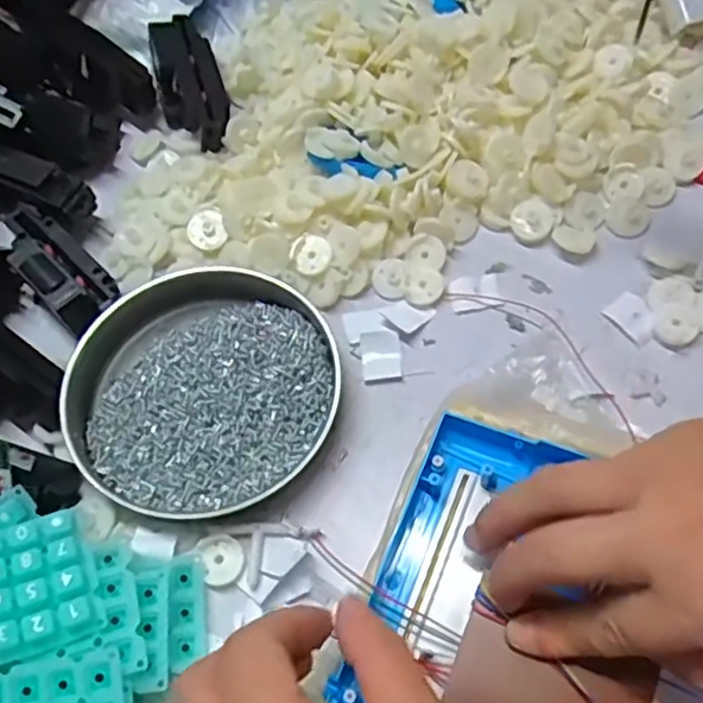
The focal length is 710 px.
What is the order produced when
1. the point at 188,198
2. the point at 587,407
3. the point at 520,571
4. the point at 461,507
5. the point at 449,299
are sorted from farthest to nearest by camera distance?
the point at 188,198, the point at 449,299, the point at 587,407, the point at 461,507, the point at 520,571

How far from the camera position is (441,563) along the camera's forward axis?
0.986 ft

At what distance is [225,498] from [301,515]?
0.04 metres

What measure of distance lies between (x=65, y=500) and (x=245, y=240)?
17.0cm

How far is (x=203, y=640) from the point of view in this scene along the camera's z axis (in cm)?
31.9

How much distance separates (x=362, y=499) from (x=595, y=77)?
0.29 meters

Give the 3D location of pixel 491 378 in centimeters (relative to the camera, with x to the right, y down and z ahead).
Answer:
(7.0, 1.3, 35.4)

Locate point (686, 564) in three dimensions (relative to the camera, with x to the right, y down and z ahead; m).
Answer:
(0.103, 0.065, 0.213)

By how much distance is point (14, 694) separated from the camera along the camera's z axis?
0.903 ft

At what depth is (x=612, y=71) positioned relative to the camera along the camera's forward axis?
0.44 metres

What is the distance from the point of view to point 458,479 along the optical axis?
1.024 ft

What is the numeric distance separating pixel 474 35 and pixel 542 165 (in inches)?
3.67

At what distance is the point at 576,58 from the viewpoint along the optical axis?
17.50 inches

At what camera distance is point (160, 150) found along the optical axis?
472mm

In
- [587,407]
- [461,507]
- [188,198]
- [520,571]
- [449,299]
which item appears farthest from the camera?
[188,198]

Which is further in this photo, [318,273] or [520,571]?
[318,273]

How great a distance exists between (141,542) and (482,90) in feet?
1.03

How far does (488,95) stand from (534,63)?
0.128ft

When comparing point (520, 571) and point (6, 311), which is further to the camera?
point (6, 311)

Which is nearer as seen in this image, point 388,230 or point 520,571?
point 520,571

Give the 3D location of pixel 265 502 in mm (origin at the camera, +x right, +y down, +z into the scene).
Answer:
(-42, 74, 343)

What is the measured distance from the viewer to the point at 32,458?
0.36m

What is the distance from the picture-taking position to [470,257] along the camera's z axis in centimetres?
40.9
